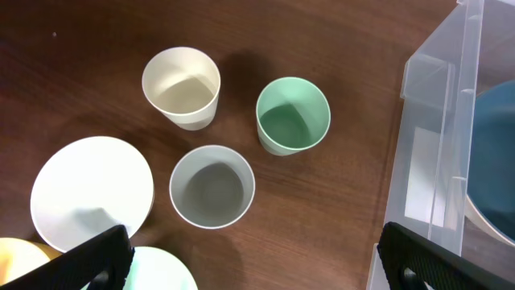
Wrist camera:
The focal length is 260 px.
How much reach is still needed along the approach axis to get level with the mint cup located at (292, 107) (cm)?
To be level with the mint cup located at (292, 107), the gripper must still advance 24.6 centimetres.
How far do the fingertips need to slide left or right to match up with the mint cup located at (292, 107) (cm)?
Taken left-right from the claw, the mint cup located at (292, 107) is located 4.3 centimetres right.
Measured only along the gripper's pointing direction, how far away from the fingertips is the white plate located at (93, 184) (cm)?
The white plate located at (93, 184) lies ahead of the gripper tips, along the gripper axis, by 18.6 centimetres.
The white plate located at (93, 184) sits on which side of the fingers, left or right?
Relative to my fingers, the white plate located at (93, 184) is on my left.
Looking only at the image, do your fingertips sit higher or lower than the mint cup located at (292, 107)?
The fingertips are lower in the image.
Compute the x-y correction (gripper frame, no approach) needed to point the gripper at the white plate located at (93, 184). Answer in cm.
In the gripper's own frame, pointing the fingers straight at the white plate located at (93, 184) calls for a shift of 19.6 centimetres left and 10.6 centimetres down.
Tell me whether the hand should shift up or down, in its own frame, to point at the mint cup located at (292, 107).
In the gripper's own frame, the vertical direction toward the mint cup located at (292, 107) is down.
